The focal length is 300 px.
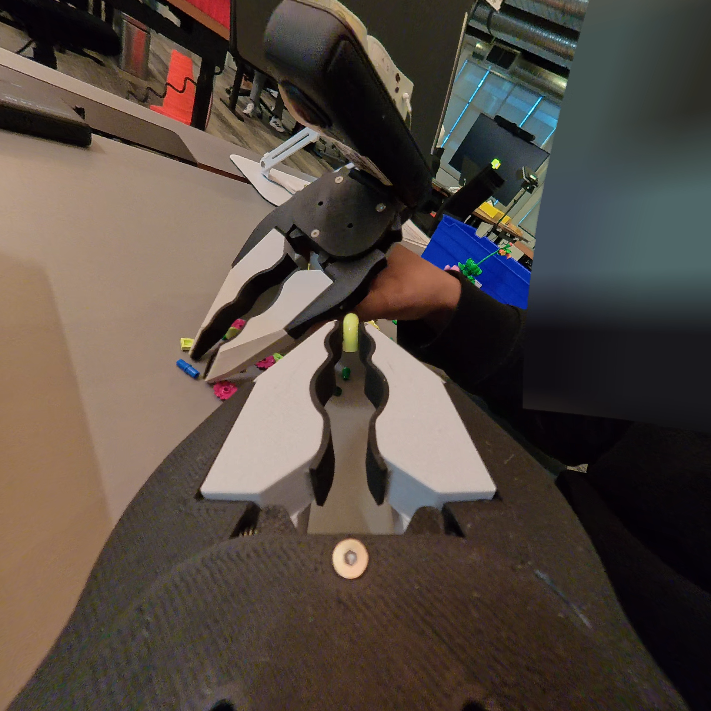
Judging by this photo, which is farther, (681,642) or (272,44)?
(681,642)

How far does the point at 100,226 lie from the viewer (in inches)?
9.54

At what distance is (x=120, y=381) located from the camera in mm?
167

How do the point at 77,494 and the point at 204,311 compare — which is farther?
the point at 204,311

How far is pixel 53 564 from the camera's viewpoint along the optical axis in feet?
0.363

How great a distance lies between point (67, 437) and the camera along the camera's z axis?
138 millimetres

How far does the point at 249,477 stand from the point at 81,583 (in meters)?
0.106

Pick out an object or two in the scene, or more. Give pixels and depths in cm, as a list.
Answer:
- table (96, 269): 21.1 cm
- blue pin (187, 368): 18.9 cm

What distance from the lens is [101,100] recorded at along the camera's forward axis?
15.95 inches

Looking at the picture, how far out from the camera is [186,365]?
0.624 feet

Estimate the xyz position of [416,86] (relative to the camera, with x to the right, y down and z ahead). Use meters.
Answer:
(0.102, -0.452, 0.501)

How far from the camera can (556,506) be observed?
62 millimetres

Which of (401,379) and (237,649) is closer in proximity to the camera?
(237,649)

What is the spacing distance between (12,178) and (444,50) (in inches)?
25.60

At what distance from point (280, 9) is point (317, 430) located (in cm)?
15.4

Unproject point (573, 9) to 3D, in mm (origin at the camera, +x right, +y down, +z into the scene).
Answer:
(2559, -4060, 3496)

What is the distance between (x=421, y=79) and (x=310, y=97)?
0.542 metres

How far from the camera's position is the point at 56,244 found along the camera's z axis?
0.683 feet
